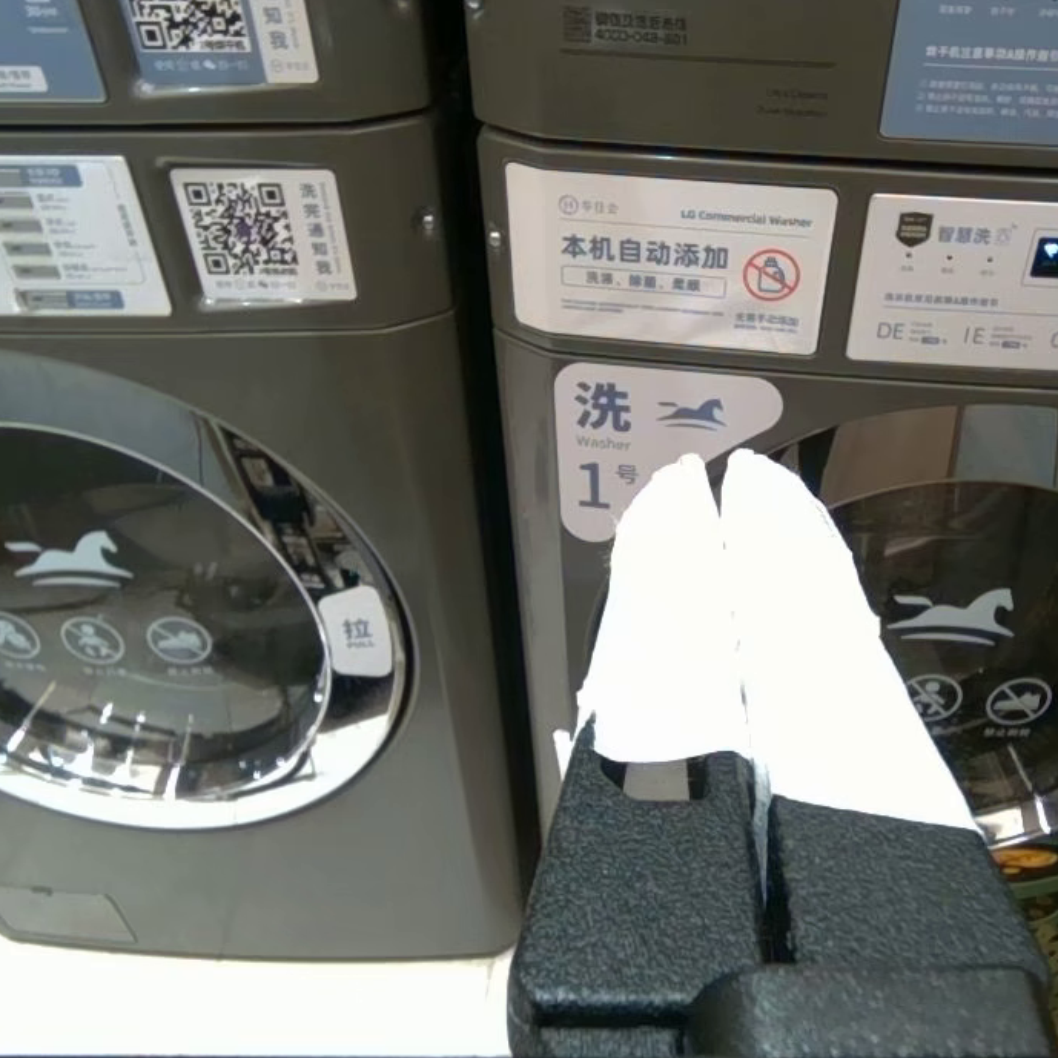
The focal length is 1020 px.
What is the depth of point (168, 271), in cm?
63.2
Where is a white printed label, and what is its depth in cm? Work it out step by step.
Position in the image: (674, 261)
Edge pixels: (510, 247), (827, 273)
Span in the image = √((827 - 510)² + (273 - 247)²) = 318 px
Physical span ≈ 18.9 cm
Distance from the camera = focal length · physical span / span in the image = 1020 · 18.9 / 318 = 60.6 cm
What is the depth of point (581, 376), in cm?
65.6
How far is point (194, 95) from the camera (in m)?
0.563
